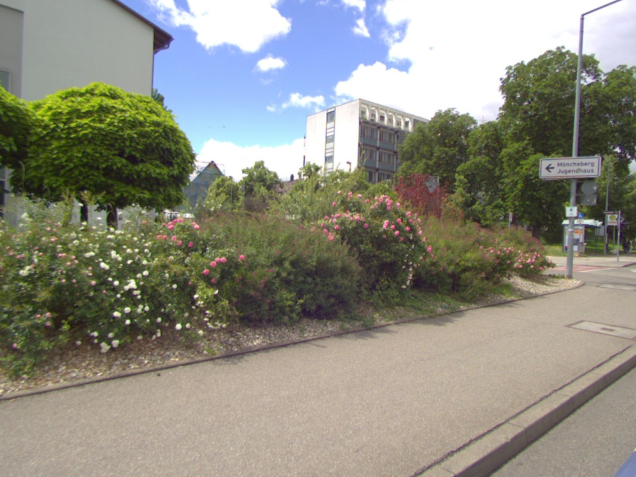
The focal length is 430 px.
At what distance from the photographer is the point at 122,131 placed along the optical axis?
8.33 metres

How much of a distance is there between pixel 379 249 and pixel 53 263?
15.2 ft

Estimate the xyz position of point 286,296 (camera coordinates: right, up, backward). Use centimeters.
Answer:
(-42, -72, -554)

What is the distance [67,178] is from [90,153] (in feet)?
2.28

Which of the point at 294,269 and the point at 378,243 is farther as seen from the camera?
the point at 378,243

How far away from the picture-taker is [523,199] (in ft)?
132

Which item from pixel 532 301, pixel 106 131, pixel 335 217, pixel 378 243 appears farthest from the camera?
pixel 532 301

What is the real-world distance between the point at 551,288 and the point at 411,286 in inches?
171

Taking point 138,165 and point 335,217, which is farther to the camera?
point 138,165

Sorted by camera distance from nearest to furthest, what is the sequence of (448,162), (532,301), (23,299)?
(23,299) < (532,301) < (448,162)

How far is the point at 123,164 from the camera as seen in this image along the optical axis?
8.52 metres

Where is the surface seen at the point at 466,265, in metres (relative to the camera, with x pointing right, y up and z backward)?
(2.99, -0.51, -8.76)

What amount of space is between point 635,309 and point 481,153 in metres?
38.8

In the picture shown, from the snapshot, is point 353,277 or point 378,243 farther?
point 378,243

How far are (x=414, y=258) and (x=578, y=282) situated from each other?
7.28 metres

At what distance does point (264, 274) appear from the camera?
5.32 m

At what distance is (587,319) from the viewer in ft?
24.2

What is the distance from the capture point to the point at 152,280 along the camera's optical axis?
455 cm

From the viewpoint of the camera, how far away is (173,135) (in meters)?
9.36

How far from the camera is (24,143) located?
9.47 m

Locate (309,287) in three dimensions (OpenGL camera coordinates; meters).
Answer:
(-0.12, -0.63, -5.82)

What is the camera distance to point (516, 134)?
4068 centimetres

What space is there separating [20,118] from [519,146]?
39.9 meters
